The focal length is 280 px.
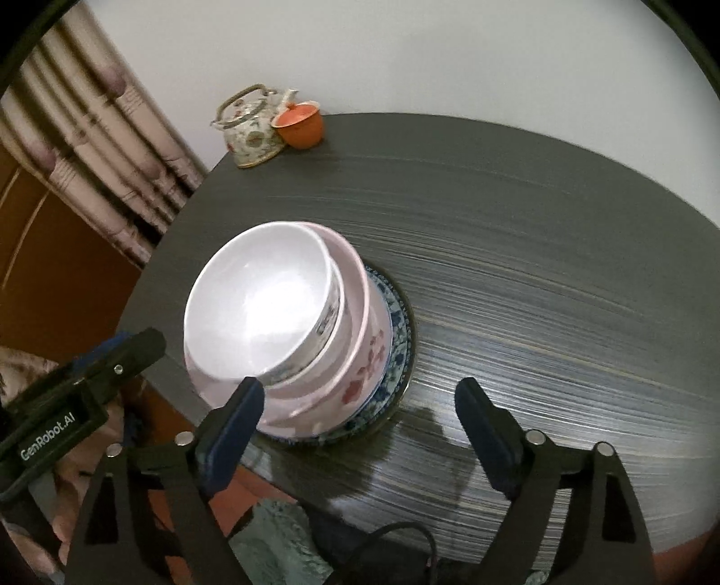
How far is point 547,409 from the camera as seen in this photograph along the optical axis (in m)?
0.204

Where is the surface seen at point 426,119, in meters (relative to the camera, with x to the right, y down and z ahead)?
(0.121, -0.344, 0.419)

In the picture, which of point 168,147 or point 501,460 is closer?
point 501,460

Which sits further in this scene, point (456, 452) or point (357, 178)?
point (357, 178)

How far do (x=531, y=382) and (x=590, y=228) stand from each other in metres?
0.236

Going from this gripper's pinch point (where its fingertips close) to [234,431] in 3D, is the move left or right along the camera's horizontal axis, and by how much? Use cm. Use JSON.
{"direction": "left", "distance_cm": 4.2}

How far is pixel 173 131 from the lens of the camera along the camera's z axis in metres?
0.624

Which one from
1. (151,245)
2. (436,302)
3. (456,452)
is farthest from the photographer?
(151,245)

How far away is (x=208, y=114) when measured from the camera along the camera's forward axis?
0.544 m

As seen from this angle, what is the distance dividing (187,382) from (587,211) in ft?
1.938

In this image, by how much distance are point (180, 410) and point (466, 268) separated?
0.385 m

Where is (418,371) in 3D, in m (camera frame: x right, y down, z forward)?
(0.054, 0.060, 0.251)

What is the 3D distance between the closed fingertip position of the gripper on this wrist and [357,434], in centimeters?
13.1

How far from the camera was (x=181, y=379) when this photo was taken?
30.4cm

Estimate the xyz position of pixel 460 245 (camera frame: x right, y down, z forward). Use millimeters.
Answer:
(113, -68, 297)

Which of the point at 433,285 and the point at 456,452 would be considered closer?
the point at 456,452

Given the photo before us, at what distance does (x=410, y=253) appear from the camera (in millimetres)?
306

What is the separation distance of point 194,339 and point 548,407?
0.297 meters

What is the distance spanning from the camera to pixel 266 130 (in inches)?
16.25

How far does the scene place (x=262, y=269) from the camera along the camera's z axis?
19.1 cm

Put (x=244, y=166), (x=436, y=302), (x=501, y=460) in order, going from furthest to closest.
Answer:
(x=244, y=166) → (x=436, y=302) → (x=501, y=460)

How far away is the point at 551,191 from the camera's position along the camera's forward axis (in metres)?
0.302

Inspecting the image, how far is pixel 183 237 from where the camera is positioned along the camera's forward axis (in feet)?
1.379

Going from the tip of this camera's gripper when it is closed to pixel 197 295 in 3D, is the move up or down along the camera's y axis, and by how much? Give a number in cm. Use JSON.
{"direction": "up", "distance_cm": 4.4}

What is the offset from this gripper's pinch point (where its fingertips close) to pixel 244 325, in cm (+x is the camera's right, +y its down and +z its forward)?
(-8.2, -2.3, 5.4)

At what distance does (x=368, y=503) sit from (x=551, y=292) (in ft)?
0.923
